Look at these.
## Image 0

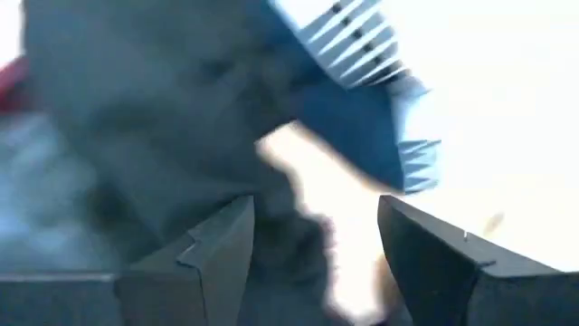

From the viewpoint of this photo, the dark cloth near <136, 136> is 10.5 cm away.
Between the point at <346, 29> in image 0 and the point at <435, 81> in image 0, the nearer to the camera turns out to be the point at <346, 29> in image 0.
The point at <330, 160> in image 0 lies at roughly 19.9 cm from the camera.
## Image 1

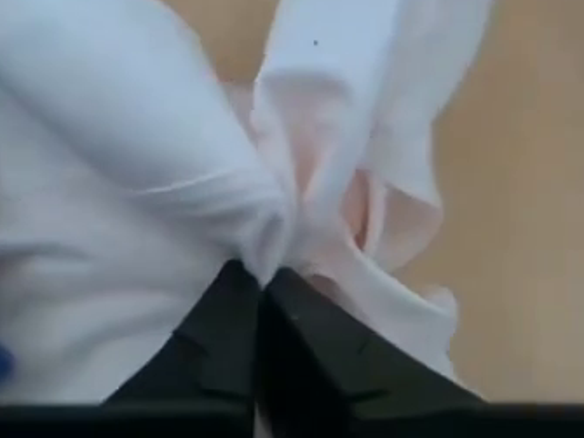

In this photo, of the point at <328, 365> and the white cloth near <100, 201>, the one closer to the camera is the point at <328, 365>.
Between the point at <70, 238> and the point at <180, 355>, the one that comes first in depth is the point at <180, 355>.
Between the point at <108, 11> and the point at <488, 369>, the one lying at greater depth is the point at <488, 369>.
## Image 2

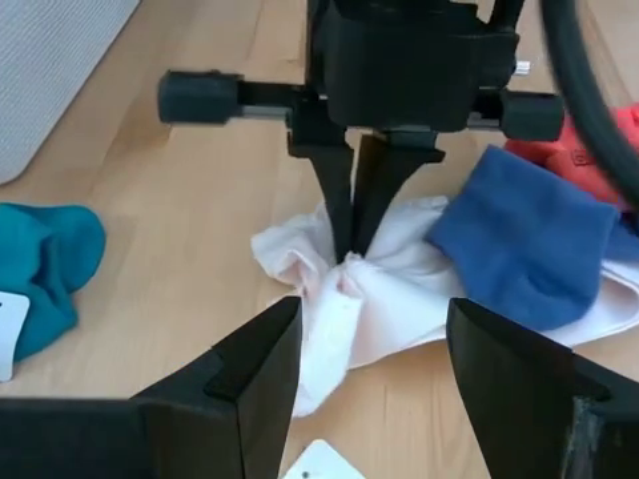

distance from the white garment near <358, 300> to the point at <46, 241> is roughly 18.7 cm
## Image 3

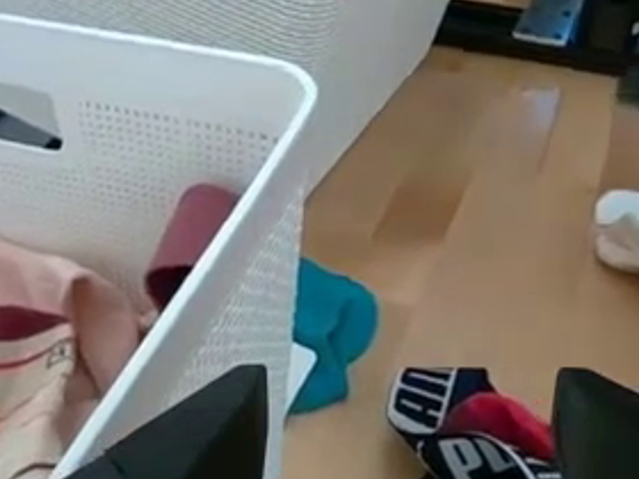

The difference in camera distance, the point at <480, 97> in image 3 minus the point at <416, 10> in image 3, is 9.9 cm.
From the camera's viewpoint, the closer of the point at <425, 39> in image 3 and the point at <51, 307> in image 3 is the point at <51, 307> in image 3.
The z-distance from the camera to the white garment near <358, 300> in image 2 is 19.8 cm.
